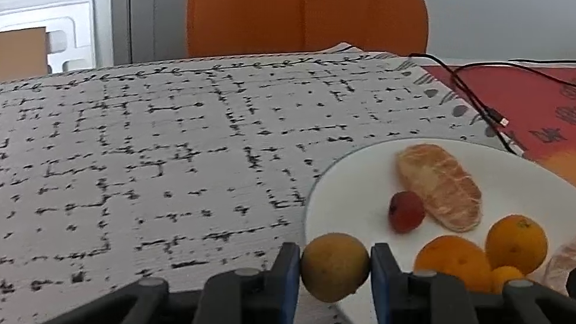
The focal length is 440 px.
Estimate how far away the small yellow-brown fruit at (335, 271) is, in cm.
14.7
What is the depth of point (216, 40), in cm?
63.9
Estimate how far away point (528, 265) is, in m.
0.233
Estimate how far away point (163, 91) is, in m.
0.400
